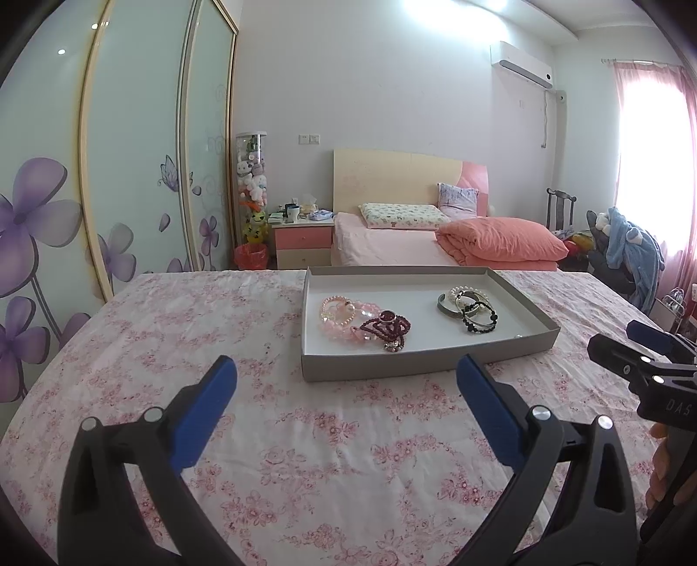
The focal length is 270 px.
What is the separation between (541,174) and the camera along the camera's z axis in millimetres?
2290

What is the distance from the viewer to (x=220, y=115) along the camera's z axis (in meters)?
1.594

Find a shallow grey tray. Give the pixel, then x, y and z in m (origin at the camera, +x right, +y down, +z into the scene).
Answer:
(392, 364), at (0.043, 0.076, 0.244)

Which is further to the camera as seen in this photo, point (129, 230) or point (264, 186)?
point (264, 186)

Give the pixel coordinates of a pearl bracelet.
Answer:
[464, 291]

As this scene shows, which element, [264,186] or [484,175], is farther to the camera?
[484,175]

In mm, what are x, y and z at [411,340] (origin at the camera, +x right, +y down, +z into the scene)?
(76, 67, 308)

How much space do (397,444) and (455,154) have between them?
100.91 inches

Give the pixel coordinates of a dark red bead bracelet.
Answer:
(388, 325)

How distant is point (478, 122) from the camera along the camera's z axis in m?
2.019

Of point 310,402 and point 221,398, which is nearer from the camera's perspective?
point 221,398

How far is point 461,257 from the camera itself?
136.7cm

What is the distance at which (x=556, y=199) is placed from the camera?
200.2 cm

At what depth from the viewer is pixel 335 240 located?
6.129ft

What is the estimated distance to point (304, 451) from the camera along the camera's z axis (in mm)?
177

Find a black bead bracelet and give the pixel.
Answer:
(482,322)

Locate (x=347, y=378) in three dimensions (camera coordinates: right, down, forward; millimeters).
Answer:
(0, 91, 248)

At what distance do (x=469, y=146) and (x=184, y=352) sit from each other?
2.688 m

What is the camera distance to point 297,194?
2.165 meters

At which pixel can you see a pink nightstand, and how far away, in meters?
(301, 243), 1.993 meters

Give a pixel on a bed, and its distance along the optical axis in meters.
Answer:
(392, 243), 1.605 meters

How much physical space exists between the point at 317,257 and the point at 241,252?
0.600 meters

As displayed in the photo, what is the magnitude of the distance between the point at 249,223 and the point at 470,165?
2.043 m
